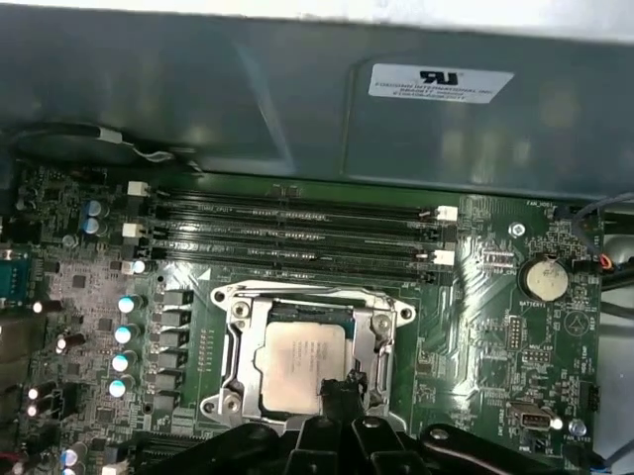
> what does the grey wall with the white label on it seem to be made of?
it looks like it's made of sheet metal.
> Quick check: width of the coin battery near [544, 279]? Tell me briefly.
Probably around 2.2 cm.
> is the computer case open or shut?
open
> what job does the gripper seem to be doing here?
it seems to be working on the cpu or its socket on a motherboard, maybe to fit or remove the chip.
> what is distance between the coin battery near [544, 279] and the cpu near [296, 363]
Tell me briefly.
Around 12.7 cm, point to point.
